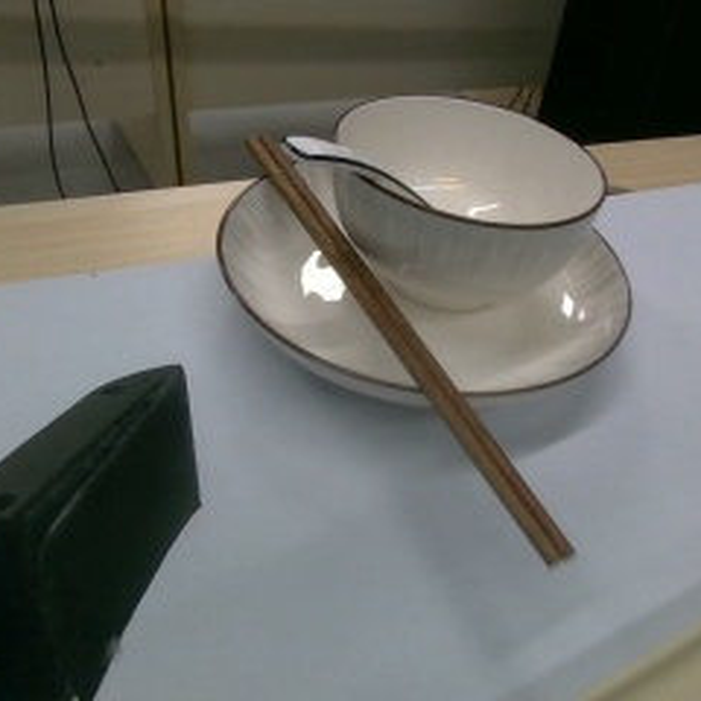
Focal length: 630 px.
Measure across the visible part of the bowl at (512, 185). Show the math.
True span ≈ 10.6 cm
Opposite edges: (337, 202), (600, 202)
Span in pixels = 600 - 337 = 263 px
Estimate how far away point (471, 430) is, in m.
0.193
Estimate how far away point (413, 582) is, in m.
0.194
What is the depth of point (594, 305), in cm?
28.2
